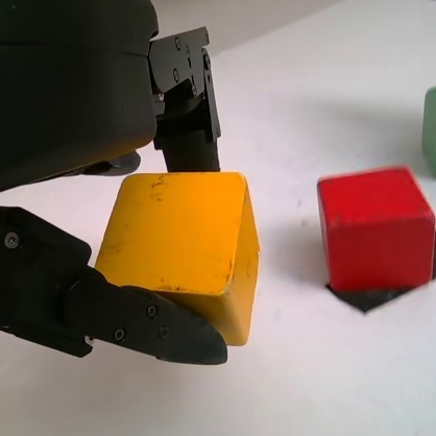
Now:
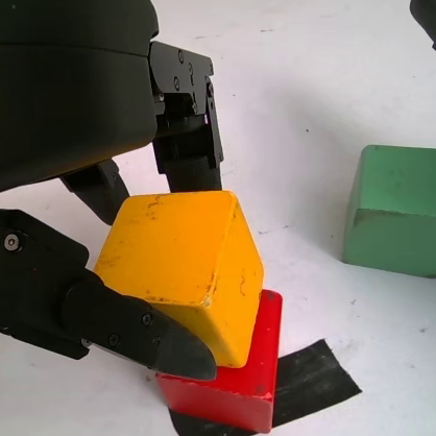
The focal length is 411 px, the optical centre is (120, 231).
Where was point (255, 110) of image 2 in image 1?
[313, 99]
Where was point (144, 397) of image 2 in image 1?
[302, 286]
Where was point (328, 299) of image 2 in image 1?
out of view
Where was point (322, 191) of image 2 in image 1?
[396, 132]
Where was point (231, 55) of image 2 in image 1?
[277, 73]
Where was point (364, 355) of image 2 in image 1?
out of view
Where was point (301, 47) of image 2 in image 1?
[335, 56]
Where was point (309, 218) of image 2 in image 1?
[393, 150]
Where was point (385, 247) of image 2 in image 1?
out of view
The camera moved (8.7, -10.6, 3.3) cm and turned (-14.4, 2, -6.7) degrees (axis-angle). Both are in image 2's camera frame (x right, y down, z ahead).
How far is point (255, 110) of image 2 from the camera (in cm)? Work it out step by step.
In image 1: (313, 99)
Lens distortion: small
Without the rotation = (313, 99) rotated by (14.4, -2, 6.7) degrees = (338, 3)
Disparity in y = 3 - 110 = -107 px
Pixels from centre = 3 - 231 = -228 px
Depth = (focal length · move down - pixels from centre · move ahead) / disparity = (411 · (-10.6) - (-228) · 3.3) / (-107) = (-4356.6 - (-752.4)) / (-107) = -3604.2 / (-107) = 33.7 cm
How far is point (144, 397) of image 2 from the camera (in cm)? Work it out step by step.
In image 1: (302, 286)
Lens distortion: small
Without the rotation = (302, 286) rotated by (14.4, -2, 6.7) degrees = (282, 202)
Disparity in y = 202 - 397 = -195 px
Pixels from centre = 202 - 231 = -29 px
Depth = (focal length · move down - pixels from centre · move ahead) / disparity = (411 · (-10.6) - (-29) · 3.3) / (-195) = (-4356.6 - (-95.7)) / (-195) = -4260.9 / (-195) = 21.9 cm
